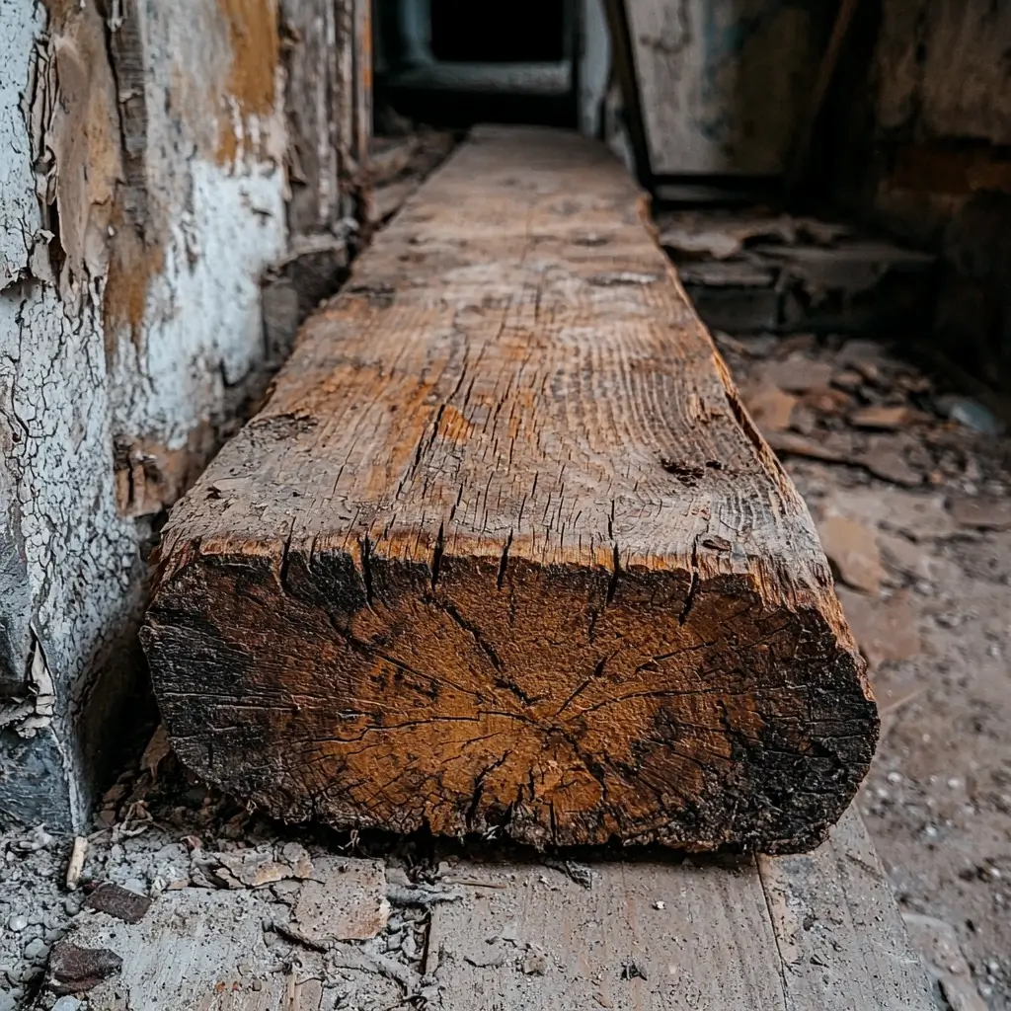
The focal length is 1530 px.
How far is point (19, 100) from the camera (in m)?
0.513
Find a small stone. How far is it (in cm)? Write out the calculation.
Pixel: (81, 968)
Endpoints: (49, 972), (122, 962)
Size in pixels = sqrt((122 - 49)**2 + (972 - 962)**2) = 74 px
True size ~ 2.4 cm
Distance = focal length * true size / size in pixels = 1530 * 2.4 / 74 = 49.6 cm
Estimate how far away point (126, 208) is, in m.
0.631
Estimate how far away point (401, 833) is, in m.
0.550
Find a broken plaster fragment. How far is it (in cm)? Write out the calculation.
Pixel: (344, 900)
Endpoints: (298, 926), (385, 878)
Size in pixels = sqrt((385 - 298)**2 + (926 - 878)**2) = 99 px
True size ~ 3.4 cm
Distance = focal length * true size / size in pixels = 1530 * 3.4 / 99 = 52.5 cm
